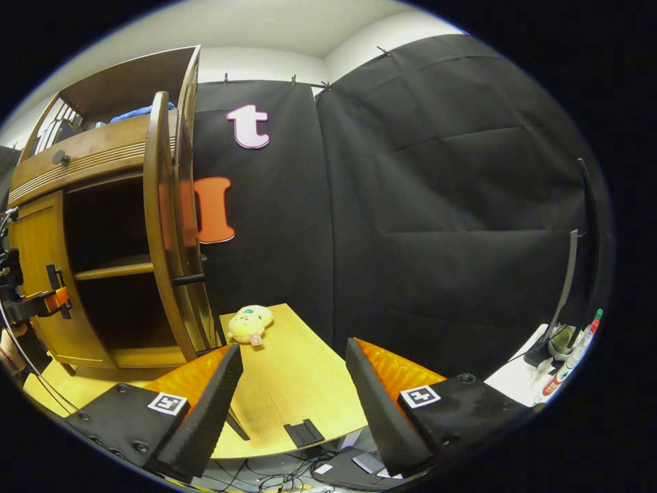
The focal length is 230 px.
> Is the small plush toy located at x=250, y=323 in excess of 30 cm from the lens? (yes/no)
Yes
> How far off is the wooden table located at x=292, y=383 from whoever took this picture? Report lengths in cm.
Approximately 46.5 cm.
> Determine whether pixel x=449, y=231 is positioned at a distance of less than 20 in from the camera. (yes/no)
No
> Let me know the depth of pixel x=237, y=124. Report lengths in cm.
Looks like 85.2 cm.
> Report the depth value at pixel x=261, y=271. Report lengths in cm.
Around 102.7 cm.
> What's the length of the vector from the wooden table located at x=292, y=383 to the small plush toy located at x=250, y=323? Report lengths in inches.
Roughly 12.8 in.
